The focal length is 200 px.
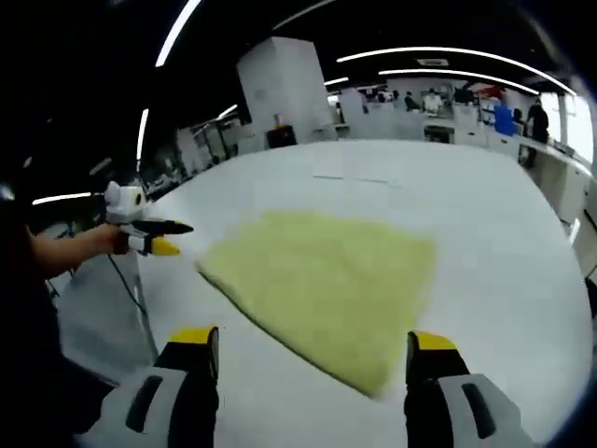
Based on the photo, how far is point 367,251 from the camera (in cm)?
26.0

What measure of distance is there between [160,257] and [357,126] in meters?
1.187

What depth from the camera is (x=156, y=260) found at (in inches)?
16.90

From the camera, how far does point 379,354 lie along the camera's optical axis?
152mm

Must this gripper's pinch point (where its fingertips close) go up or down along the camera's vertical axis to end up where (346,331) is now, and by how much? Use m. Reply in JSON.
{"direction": "down", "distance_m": 0.038}

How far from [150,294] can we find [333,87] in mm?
5999

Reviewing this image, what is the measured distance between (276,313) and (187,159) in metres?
5.624

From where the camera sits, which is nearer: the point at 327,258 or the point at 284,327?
the point at 284,327

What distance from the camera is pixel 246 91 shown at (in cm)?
269.7

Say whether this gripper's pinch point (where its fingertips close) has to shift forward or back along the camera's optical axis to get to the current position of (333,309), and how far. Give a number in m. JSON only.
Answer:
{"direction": "forward", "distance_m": 0.079}

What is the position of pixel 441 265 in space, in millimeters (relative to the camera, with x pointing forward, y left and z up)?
(204, -166, -33)

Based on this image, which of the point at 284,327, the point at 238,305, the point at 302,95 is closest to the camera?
the point at 284,327

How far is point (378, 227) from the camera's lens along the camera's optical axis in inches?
12.05

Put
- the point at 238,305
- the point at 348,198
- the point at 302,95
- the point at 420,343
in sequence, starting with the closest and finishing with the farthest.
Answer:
the point at 420,343
the point at 238,305
the point at 348,198
the point at 302,95

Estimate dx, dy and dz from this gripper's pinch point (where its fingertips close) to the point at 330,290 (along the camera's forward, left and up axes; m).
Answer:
(0.099, -0.015, -0.006)

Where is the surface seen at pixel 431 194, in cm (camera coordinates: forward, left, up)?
(35.2, -26.0, 9.3)

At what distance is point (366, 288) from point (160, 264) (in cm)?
48.3

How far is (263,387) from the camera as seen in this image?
0.152m

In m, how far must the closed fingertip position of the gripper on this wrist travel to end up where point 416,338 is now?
0.063

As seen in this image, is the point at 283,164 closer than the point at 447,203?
No

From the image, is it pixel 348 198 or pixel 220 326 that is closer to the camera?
pixel 220 326

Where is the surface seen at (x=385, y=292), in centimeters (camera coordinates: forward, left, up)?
(20.2, -8.6, -5.9)

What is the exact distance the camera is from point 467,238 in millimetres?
225

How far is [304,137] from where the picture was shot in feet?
9.046

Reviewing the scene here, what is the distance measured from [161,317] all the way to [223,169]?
123.4cm

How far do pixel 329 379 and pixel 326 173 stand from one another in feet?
1.813

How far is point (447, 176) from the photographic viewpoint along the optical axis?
39.9 centimetres
